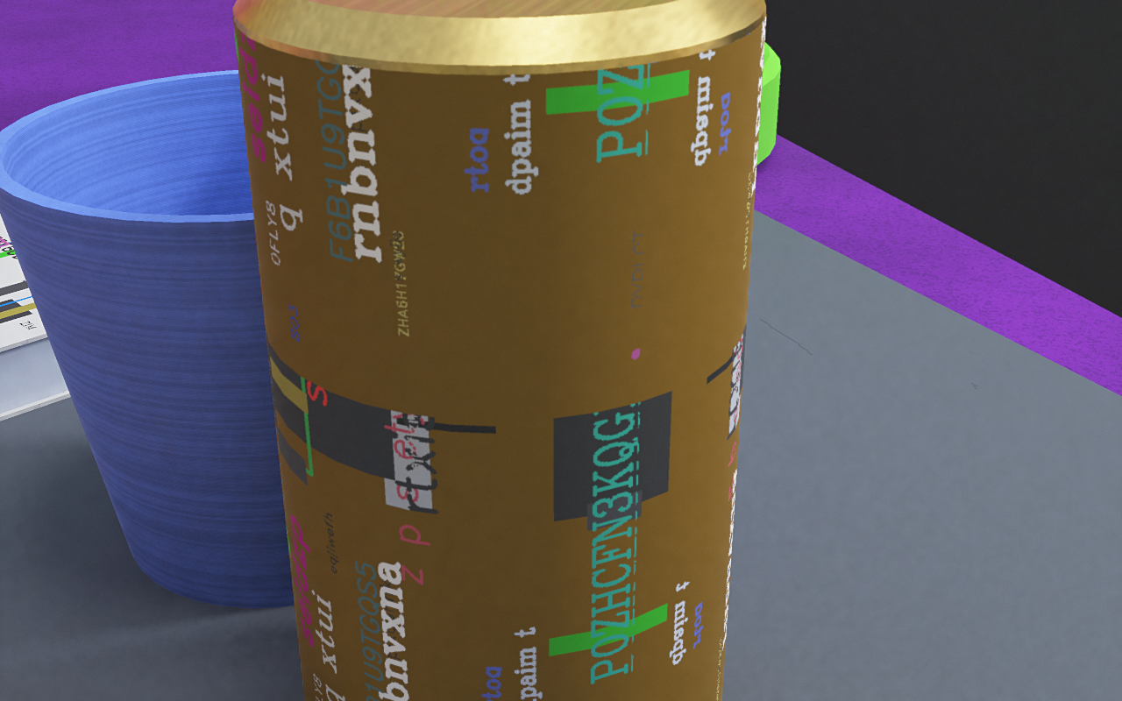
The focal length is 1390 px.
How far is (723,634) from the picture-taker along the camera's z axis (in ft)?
0.679

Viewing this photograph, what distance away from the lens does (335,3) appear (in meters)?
0.153

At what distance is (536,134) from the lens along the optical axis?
148 mm

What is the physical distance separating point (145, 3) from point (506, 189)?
0.622 meters

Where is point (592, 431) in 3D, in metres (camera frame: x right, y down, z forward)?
(0.004, 0.010, 0.166)

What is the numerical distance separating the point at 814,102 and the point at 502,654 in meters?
0.837

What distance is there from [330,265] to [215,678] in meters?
0.106

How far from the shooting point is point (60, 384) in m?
0.328

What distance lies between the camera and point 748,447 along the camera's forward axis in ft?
1.010

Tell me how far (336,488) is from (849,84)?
804 millimetres

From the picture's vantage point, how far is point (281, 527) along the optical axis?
24.4 cm

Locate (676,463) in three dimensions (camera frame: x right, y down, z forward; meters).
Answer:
(0.015, 0.014, 0.176)

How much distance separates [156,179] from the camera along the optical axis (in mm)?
280

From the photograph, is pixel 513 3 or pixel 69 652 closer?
pixel 513 3

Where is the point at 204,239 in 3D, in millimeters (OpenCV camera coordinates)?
(-54, -17, 209)

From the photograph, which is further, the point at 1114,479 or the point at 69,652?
the point at 1114,479

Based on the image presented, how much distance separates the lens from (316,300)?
165 millimetres

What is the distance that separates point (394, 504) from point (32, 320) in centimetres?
18.7

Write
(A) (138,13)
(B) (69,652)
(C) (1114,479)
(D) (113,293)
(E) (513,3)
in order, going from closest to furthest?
(E) (513,3), (D) (113,293), (B) (69,652), (C) (1114,479), (A) (138,13)

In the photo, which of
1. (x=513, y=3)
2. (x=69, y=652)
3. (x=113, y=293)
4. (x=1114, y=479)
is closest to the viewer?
(x=513, y=3)

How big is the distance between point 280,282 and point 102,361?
0.236ft

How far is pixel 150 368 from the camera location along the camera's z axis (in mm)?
225

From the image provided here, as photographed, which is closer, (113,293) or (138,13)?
(113,293)
